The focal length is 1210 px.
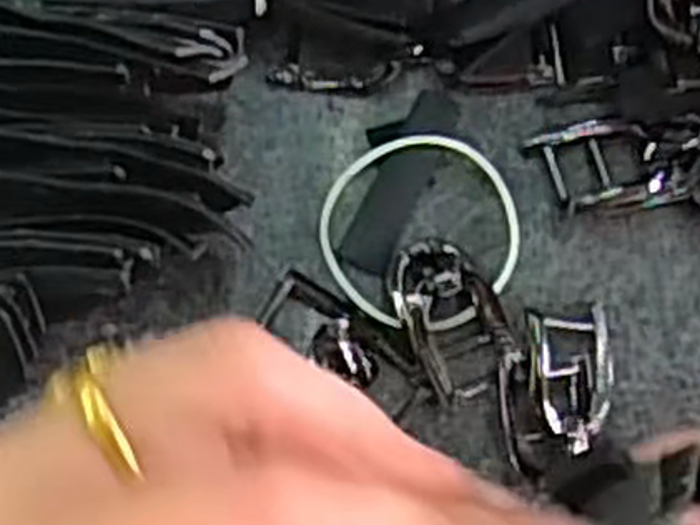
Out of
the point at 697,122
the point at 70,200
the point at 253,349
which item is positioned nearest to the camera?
the point at 253,349

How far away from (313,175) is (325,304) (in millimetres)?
32

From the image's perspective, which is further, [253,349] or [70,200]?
[70,200]

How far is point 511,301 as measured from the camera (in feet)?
0.946

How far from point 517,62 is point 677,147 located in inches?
1.68

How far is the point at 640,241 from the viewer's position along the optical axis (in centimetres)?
29.7

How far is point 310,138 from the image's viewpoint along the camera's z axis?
29.4cm

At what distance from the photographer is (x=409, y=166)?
0.959ft

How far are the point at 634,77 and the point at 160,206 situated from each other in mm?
120

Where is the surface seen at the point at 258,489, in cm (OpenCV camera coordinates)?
(-1.1, 2.6, 14.1)

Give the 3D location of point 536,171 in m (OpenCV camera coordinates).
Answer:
(0.045, -0.022, 0.297)

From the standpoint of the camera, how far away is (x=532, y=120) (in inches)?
11.78

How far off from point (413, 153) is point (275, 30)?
0.046 meters

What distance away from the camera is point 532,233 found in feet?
0.966

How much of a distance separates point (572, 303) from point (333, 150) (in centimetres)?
6.7

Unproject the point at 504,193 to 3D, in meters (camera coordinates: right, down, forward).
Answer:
(0.036, -0.017, 0.292)

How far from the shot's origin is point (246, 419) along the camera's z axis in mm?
155

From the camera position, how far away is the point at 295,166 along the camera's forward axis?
0.958 ft

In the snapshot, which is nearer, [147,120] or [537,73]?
[147,120]

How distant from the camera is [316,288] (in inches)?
11.19

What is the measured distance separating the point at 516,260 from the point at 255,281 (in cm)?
6.2

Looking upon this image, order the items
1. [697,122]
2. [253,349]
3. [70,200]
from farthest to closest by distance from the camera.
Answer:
[697,122]
[70,200]
[253,349]
